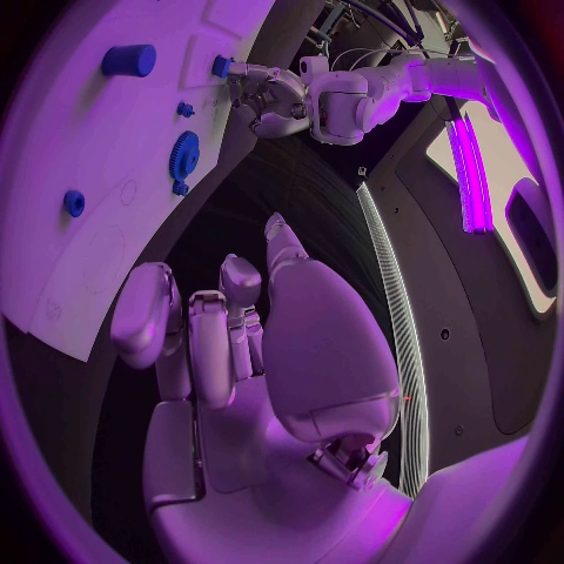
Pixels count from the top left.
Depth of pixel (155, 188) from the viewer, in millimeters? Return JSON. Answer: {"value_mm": 136}
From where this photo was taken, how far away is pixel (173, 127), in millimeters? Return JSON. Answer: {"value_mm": 117}
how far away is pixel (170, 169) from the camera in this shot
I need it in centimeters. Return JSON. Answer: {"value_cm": 14.5}
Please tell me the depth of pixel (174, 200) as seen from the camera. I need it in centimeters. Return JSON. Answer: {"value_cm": 18.3}
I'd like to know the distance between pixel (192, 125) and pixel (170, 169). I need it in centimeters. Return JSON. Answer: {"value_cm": 5.4}
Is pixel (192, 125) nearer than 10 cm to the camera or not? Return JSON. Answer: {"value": false}
